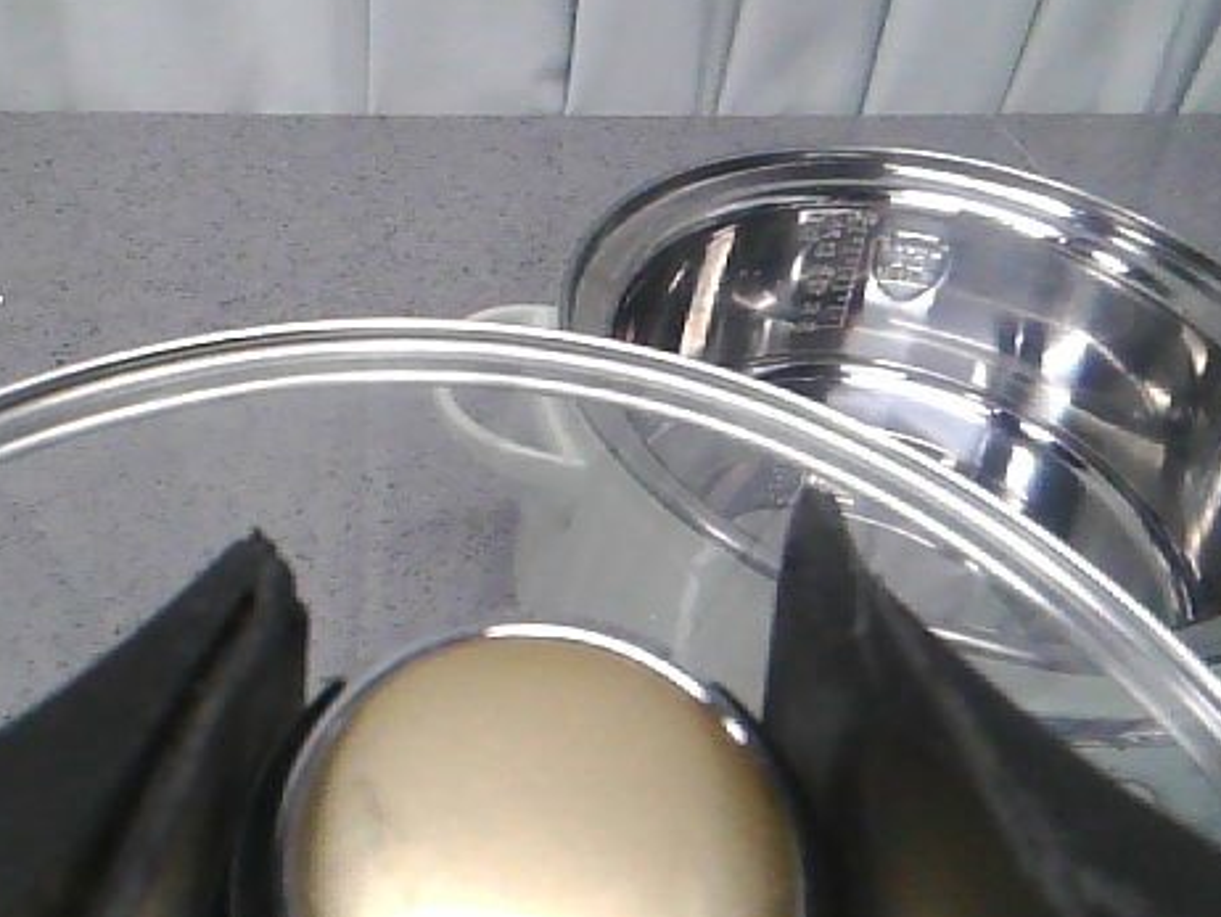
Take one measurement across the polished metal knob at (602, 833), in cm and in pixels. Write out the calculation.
Actual size ~ 3.9 cm
Edges: (281, 833), (796, 833)
Size in the image = 796 - 281 = 515 px
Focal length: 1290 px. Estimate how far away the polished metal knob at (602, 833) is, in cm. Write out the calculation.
Distance = focal length * actual size / size in the image = 1290 * 3.9 / 515 = 9.8 cm
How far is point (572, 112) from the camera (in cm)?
76.7
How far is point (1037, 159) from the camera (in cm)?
77.8
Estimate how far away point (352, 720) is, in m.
0.102
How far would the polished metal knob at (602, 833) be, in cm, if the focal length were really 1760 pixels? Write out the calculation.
Distance = focal length * actual size / size in the image = 1760 * 3.9 / 515 = 13.3 cm
